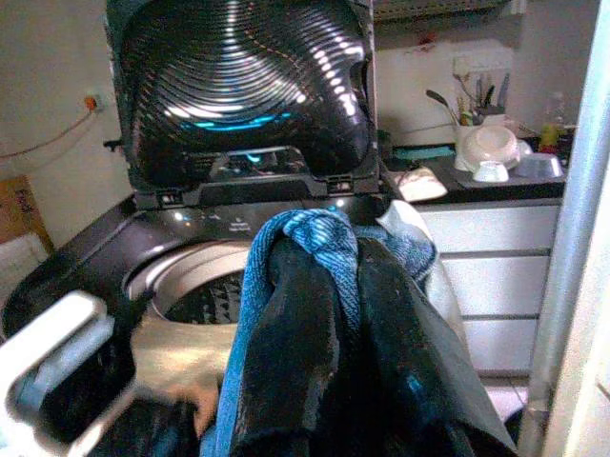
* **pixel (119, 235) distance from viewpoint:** 68.8 cm
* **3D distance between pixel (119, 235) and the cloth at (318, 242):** 69.1 cm
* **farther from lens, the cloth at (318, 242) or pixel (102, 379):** pixel (102, 379)
